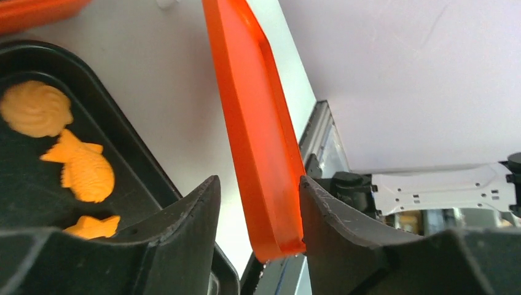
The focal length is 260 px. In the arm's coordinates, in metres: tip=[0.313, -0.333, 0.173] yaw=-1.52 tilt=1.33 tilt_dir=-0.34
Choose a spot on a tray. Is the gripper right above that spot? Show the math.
Tray: pixel (39, 204)
Spot straight below the gripper: (109, 192)
Error right in the picture ≈ -0.050 m
Error up in the picture ≈ -0.011 m
Picture right, in the arm's axes = (cos(yaw), sin(yaw)) = (cos(-1.52), sin(-1.52)) = (0.051, -0.999)
Picture up, in the arm's axes = (-sin(yaw), cos(yaw)) = (0.999, 0.051)
Move = error right * picture right + error up * picture up = -0.050 * (0.051, -0.999) + (-0.011) * (0.999, 0.051) = (-0.014, 0.049) m
New position = tip + move = (0.313, -0.333) + (-0.014, 0.049) = (0.299, -0.284) m
Length of the move = sqrt((-0.014)^2 + 0.049^2) = 0.051 m
Lined up (within 0.02 m)? 0.051 >= 0.02, so no
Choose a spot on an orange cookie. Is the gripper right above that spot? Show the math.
Orange cookie: pixel (35, 104)
Spot straight below the gripper: (109, 192)
Error right in the picture ≈ -0.066 m
Error up in the picture ≈ 0.058 m
Picture right, in the arm's axes = (cos(yaw), sin(yaw)) = (cos(-1.52), sin(-1.52)) = (0.051, -0.999)
Picture up, in the arm's axes = (-sin(yaw), cos(yaw)) = (0.999, 0.051)
Move = error right * picture right + error up * picture up = -0.066 * (0.051, -0.999) + 0.058 * (0.999, 0.051) = (0.055, 0.069) m
New position = tip + move = (0.313, -0.333) + (0.055, 0.069) = (0.368, -0.264) m
Length of the move = sqrt(0.055^2 + 0.069^2) = 0.088 m
Lined up (within 0.02 m)? 0.088 >= 0.02, so no
